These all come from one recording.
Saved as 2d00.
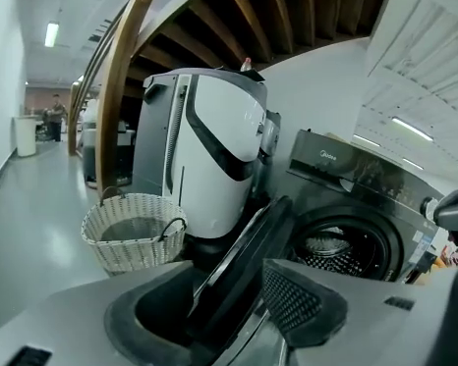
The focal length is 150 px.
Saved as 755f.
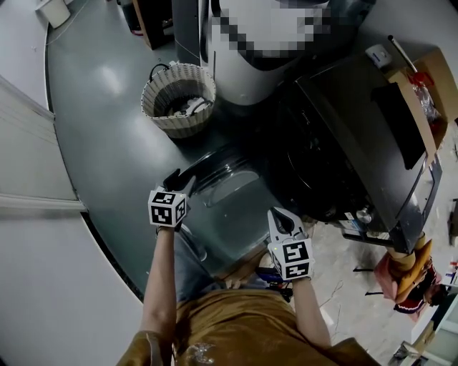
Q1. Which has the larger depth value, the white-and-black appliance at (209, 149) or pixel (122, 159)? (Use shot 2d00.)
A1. pixel (122, 159)

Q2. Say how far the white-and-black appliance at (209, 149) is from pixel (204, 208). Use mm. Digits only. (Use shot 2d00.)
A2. 276

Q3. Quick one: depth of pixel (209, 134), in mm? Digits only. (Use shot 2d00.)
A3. 613

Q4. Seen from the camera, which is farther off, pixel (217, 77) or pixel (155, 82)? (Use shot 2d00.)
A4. pixel (155, 82)

